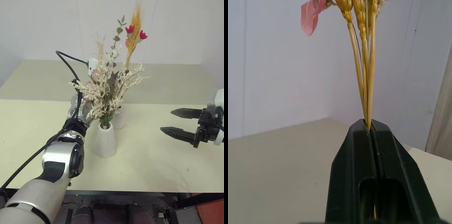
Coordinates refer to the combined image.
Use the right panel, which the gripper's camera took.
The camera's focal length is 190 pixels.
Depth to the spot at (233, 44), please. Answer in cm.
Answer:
44.9
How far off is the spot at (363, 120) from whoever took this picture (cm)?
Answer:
8.9
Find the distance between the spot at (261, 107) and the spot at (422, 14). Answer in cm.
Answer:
102.8
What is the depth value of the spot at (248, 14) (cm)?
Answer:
45.8
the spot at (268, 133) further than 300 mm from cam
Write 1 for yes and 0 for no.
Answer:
1
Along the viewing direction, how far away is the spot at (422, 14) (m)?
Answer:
1.039
